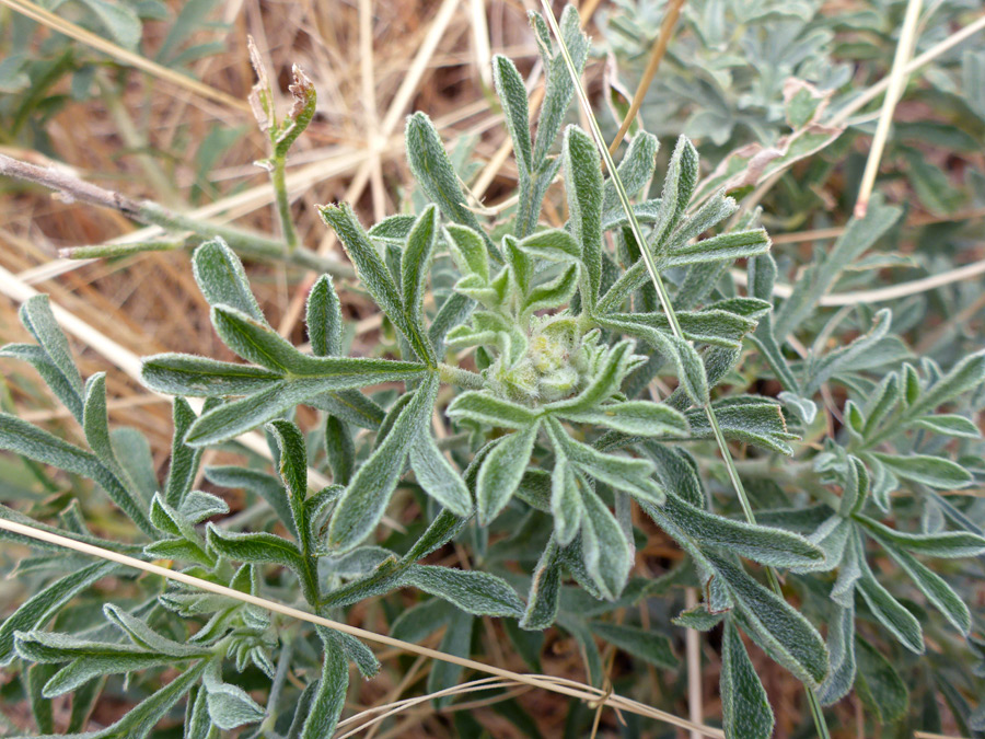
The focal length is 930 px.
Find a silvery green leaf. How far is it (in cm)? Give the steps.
Location: (88, 658)
Opposite edges: (18, 651), (208, 656)
Apparent size = √((208 − 18)² + (656 − 651)²) = 190 px
Physical size ≈ 2.6 cm
Depth = focal length × physical size / apparent size = 930 × 2.6 / 190 = 12.7 cm
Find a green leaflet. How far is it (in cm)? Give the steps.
Location: (586, 207)
Opposite edges: (575, 126), (590, 312)
Apparent size = √((590 − 575)² + (312 − 126)²) = 187 px
Physical size ≈ 2.5 cm
Depth = focal length × physical size / apparent size = 930 × 2.5 / 187 = 12.4 cm
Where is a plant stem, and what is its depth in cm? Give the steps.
Location: (282, 203)
Opposite edges: (275, 154), (292, 252)
Apparent size = √((292 − 275)² + (252 − 154)²) = 99 px
Physical size ≈ 1.8 cm
Depth = focal length × physical size / apparent size = 930 × 1.8 / 99 = 16.9 cm
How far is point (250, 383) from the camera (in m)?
0.123
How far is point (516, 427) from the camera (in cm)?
11.9
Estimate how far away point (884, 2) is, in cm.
21.5
